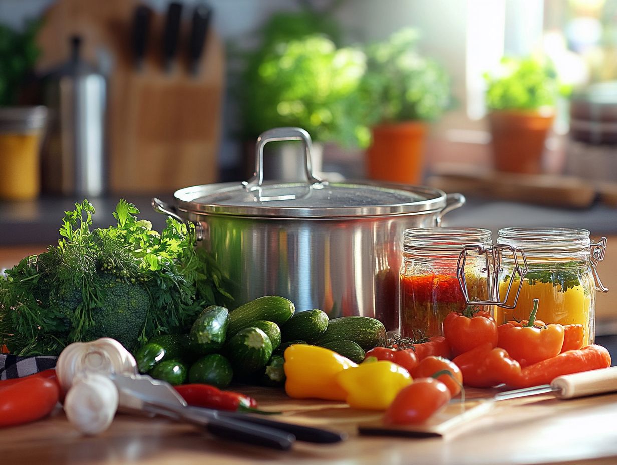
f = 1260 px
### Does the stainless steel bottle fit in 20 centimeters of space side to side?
yep

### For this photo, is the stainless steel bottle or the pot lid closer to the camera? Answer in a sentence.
Between the stainless steel bottle and the pot lid, the one that comes first in depth is the pot lid.

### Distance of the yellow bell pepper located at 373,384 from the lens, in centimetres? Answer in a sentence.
The yellow bell pepper located at 373,384 has a depth from the camera of 99 centimeters.

